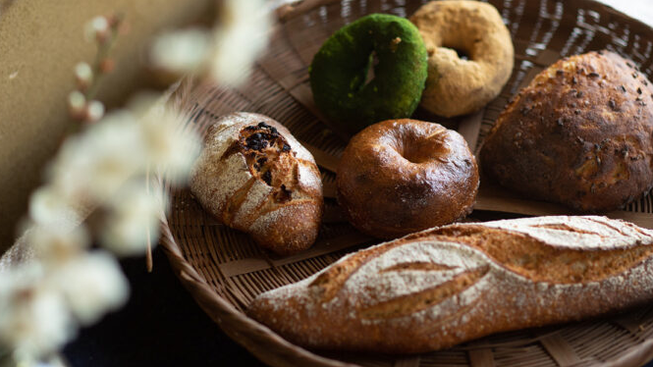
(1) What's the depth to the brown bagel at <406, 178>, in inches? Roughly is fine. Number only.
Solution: 26
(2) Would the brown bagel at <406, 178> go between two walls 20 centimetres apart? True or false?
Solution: True
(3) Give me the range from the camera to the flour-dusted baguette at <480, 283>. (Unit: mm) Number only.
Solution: 586
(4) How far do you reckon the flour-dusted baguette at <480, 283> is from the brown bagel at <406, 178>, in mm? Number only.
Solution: 107
